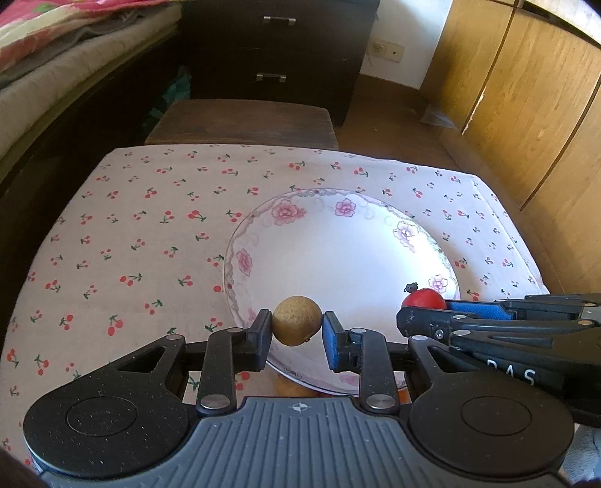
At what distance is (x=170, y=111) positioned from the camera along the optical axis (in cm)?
38.4

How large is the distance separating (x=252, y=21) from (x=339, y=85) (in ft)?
1.149

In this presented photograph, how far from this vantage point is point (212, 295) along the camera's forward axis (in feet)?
0.678

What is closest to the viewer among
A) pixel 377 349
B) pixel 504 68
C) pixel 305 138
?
pixel 377 349

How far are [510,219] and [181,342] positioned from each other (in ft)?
1.457

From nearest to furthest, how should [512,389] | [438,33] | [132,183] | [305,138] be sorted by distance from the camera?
[512,389] → [132,183] → [305,138] → [438,33]

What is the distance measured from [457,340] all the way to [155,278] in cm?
21.1

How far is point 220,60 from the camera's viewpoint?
0.683m

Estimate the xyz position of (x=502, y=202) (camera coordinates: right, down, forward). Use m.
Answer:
(0.652, -0.163, 0.717)

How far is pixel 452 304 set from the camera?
16.0 cm

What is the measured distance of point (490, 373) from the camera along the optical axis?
0.206ft

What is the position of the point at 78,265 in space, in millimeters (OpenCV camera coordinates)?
(-196, 11, 193)

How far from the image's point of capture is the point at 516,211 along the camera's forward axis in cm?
65.8

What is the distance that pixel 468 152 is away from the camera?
869 mm

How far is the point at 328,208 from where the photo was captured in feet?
0.853

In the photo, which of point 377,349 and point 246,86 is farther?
point 246,86

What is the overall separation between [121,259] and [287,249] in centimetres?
14.7

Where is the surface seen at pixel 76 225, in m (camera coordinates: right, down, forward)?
(-0.226, -0.028, 0.218)

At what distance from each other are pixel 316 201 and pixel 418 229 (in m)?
0.099

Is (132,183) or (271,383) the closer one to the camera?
(271,383)

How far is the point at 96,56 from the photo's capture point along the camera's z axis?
0.253m

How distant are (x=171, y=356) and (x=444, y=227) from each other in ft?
1.027

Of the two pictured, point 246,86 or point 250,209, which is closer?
point 250,209
